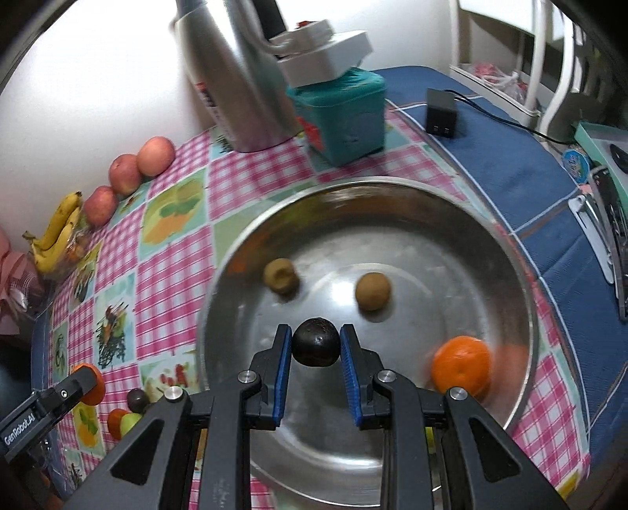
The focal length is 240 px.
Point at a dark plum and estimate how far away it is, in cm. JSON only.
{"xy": [316, 347], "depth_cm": 11.5}
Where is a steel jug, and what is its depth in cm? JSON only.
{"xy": [236, 82], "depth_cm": 19.2}
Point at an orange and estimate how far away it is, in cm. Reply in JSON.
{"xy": [461, 366], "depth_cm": 10.6}
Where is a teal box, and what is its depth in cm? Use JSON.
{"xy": [345, 114], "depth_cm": 17.1}
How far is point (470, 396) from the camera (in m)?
0.060
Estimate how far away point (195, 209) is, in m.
0.252
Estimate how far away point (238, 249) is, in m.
0.172
